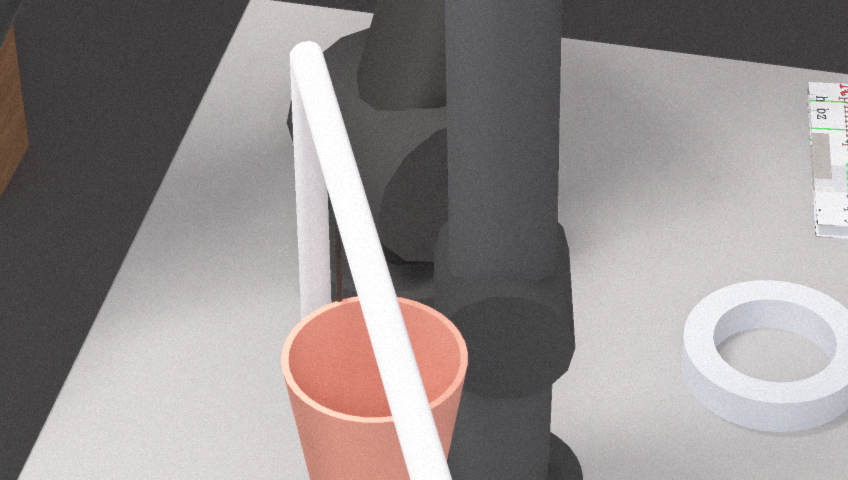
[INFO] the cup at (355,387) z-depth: 4 ft.
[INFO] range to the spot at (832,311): 5 ft.
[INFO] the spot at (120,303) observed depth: 5 ft.
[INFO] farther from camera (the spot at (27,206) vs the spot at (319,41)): The spot at (27,206).
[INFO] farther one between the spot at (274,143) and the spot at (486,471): The spot at (274,143).
